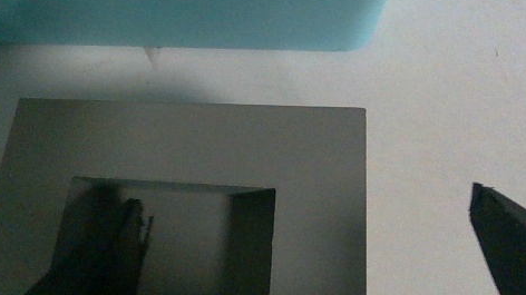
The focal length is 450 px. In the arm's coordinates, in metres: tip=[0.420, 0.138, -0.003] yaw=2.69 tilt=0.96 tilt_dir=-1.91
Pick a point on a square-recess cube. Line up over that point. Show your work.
Square-recess cube: pixel (319, 166)
Spot straight below the gripper: (287, 203)
Offset right in the picture: about 0.007 m
Offset up in the picture: about 0.008 m
Picture right, in the arm's axes = (cos(yaw), sin(yaw)) = (cos(2.69), sin(2.69)) = (-0.900, 0.436)
Picture up, in the arm's axes = (-sin(yaw), cos(yaw)) = (-0.436, -0.900)
Move = offset right * picture right + offset up * picture up = 0.007 * (-0.900, 0.436) + 0.008 * (-0.436, -0.900) = (-0.010, -0.004) m
Goal = tip + move = (0.420, 0.138) + (-0.010, -0.004) = (0.410, 0.134) m
Distance to move = sqrt((-0.010)^2 + (-0.004)^2) = 0.011 m
Already lined up (within 0.02 m)? 0.011 < 0.02, so yes
